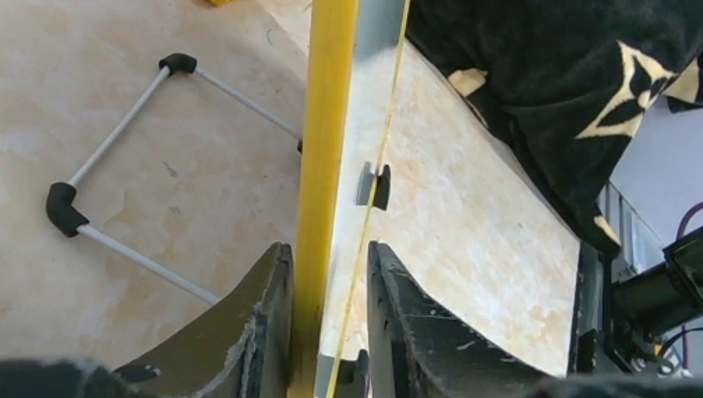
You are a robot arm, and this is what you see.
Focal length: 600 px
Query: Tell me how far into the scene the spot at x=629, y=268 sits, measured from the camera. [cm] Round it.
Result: 72 cm
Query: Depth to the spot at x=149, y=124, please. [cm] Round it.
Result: 33 cm
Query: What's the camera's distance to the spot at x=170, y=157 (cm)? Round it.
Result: 32 cm
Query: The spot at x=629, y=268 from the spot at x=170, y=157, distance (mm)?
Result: 590 mm
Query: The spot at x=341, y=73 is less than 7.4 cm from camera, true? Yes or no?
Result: no
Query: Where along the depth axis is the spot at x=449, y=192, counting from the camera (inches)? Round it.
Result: 21 in
